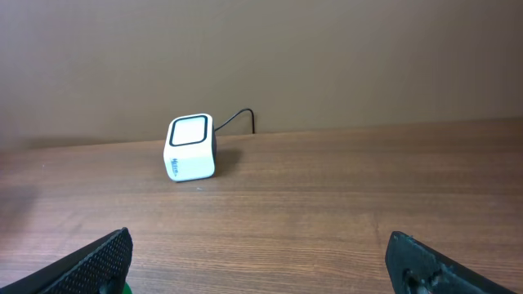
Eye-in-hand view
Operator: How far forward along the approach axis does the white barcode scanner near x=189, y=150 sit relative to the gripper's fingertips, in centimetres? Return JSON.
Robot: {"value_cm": 35.6}
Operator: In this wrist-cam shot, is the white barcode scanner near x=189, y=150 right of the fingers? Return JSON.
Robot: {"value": false}
